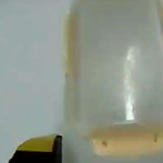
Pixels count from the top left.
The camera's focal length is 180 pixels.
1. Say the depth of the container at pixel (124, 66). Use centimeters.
16 cm.
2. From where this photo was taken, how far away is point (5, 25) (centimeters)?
22 cm.
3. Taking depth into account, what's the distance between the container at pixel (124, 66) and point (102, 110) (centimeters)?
5 cm.
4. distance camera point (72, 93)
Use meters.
0.17 m.
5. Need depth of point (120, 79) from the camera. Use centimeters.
16 cm.
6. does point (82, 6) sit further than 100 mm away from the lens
Yes.
